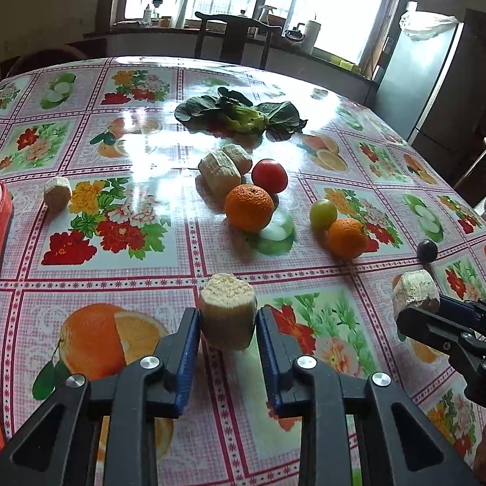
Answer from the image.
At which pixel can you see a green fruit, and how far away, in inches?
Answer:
column 323, row 214, 7.6 inches
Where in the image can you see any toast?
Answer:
I can't see the toast here.
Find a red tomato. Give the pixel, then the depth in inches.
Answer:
column 270, row 175, 8.1 inches
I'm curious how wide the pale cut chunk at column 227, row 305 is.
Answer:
1.0 inches.
